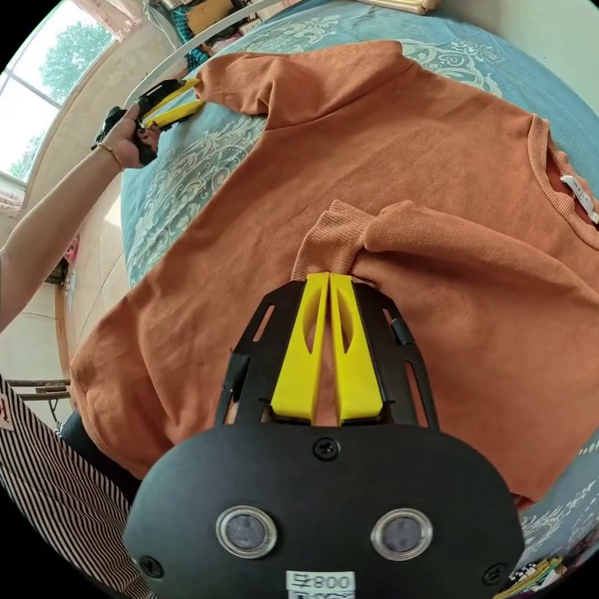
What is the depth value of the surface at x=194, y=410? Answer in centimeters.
It's roughly 29.0 cm from the lens.

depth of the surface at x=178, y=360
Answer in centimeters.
It's 31.2 cm away.

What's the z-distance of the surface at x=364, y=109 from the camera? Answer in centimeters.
22.4 cm, roughly.

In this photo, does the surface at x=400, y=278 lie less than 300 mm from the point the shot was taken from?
Yes.

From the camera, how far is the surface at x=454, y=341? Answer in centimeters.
Roughly 18.4 cm from the viewpoint.

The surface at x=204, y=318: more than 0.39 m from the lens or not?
No.

